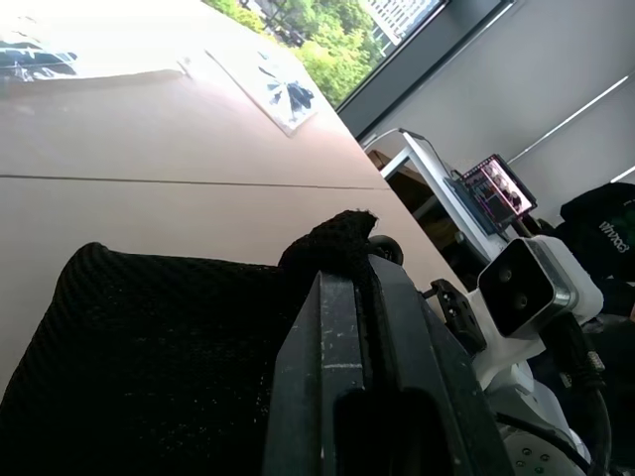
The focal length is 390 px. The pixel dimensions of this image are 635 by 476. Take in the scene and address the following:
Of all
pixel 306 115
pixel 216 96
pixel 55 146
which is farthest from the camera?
pixel 306 115

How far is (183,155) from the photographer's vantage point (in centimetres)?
34.3

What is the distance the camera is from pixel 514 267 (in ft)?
0.623

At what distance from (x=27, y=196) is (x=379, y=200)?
0.542m

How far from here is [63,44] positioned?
0.993 feet

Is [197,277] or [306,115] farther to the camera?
[306,115]

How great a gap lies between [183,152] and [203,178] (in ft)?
0.096

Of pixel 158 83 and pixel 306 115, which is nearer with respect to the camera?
pixel 158 83

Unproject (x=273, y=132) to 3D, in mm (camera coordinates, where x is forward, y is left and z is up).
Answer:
(522, 59, 143)

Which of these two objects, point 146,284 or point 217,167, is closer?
point 146,284

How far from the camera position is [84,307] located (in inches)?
4.63

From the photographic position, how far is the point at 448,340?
0.221 feet

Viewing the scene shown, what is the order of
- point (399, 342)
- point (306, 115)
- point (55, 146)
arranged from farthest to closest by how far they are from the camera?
1. point (306, 115)
2. point (55, 146)
3. point (399, 342)

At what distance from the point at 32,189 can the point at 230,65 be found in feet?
1.289

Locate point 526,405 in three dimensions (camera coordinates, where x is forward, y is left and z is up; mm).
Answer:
(237, -128, -102)

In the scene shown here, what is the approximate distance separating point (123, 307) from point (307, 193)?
383mm

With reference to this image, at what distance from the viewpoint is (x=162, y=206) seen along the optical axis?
287 millimetres

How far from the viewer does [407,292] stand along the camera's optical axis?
0.248ft

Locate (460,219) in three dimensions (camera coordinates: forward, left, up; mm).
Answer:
(1280, -470, 65)

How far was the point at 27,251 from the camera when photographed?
0.643 feet

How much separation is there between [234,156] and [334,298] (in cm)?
36.1

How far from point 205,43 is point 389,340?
567 mm

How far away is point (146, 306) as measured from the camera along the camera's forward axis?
0.116 metres
